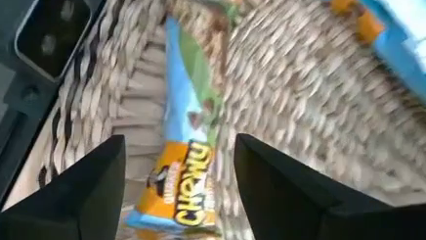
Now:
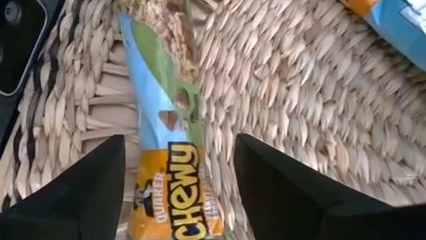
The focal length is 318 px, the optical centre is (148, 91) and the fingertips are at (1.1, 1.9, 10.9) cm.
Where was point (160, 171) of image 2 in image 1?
[178, 161]
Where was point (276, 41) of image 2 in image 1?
[291, 56]
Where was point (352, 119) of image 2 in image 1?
[351, 131]
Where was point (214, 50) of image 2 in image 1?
[235, 59]
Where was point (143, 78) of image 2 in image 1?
[179, 82]
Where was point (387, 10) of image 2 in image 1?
[391, 39]
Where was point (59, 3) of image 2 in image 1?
[101, 3]
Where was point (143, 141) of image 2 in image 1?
[168, 132]
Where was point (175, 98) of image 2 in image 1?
[203, 104]
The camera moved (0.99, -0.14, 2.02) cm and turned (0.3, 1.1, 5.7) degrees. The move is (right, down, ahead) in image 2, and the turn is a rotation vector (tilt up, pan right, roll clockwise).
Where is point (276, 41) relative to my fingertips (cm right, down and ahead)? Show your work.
Match in image 1: (291, 56)
Lens distortion: small
Without the rotation = (291, 56) rotated by (-0.3, -1.1, -5.7) degrees = (280, 44)
Shift in x = 280 - 276 = 4 px, too small to triangulate
Depth by eye ≈ 14.2 cm
Right of the camera = (x - centre x) × depth / focal length = (276 - 148) × 14.2 / 318 = 5.7 cm
Down from the camera = (y - centre y) × depth / focal length = (41 - 91) × 14.2 / 318 = -2.2 cm
Offset = (right, down, depth) - fingertips = (5.7, -2.2, 14.2) - (1.1, 1.9, 10.9) = (4.6, -4.1, 3.3) cm
Between the fingers? no
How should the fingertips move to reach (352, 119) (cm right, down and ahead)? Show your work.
Match in image 1: (351, 131)
Lens distortion: small
Without the rotation = (351, 131) rotated by (-0.3, -1.1, -5.7) degrees = (346, 112)
Shift in y = 112 - 119 = -7 px, too small to triangulate
Depth by eye ≈ 13.0 cm
Right of the camera = (x - centre x) × depth / focal length = (352 - 148) × 13.0 / 318 = 8.3 cm
Down from the camera = (y - centre y) × depth / focal length = (119 - 91) × 13.0 / 318 = 1.1 cm
Offset = (right, down, depth) - fingertips = (8.3, 1.1, 13.0) - (1.1, 1.9, 10.9) = (7.2, -0.8, 2.1) cm
Between the fingers? no
